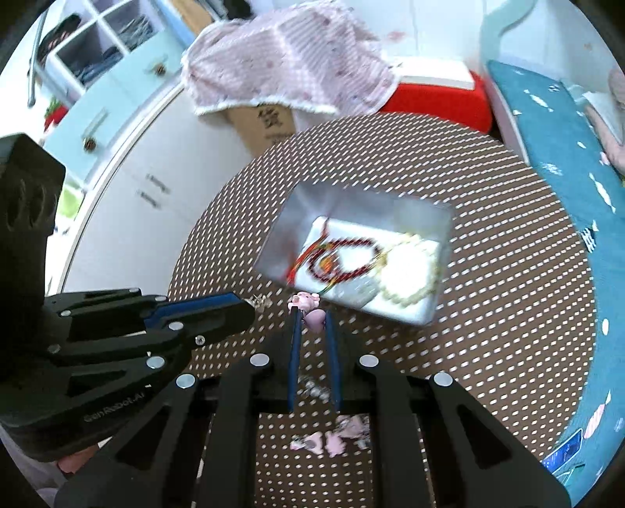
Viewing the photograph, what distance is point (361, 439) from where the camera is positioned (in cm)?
16.6

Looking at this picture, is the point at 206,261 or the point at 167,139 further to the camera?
the point at 167,139

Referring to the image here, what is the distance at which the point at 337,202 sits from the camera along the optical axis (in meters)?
0.226

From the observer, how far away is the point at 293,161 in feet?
1.089

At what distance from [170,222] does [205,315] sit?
2.974 ft

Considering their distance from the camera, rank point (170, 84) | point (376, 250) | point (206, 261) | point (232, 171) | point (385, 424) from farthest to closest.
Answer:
1. point (232, 171)
2. point (170, 84)
3. point (206, 261)
4. point (376, 250)
5. point (385, 424)

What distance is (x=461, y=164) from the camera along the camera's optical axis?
24.4 cm

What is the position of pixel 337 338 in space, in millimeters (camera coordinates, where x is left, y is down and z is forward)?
(-10, 34, 94)

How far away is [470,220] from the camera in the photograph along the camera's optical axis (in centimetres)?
21.5

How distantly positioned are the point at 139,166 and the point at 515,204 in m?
0.997

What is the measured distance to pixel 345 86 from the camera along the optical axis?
934mm

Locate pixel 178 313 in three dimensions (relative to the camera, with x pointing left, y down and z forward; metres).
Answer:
(0.067, 0.029, 0.105)

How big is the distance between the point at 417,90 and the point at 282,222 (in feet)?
3.669

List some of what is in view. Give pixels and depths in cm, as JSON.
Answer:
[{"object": "red box", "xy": [438, 102], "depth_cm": 87.8}, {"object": "pink checked cloth", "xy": [281, 67], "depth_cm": 61.4}]

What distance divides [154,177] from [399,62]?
129.5 cm

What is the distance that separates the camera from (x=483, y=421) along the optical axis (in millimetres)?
42

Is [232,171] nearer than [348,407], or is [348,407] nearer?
[348,407]

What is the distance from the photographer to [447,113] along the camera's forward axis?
2.969 feet
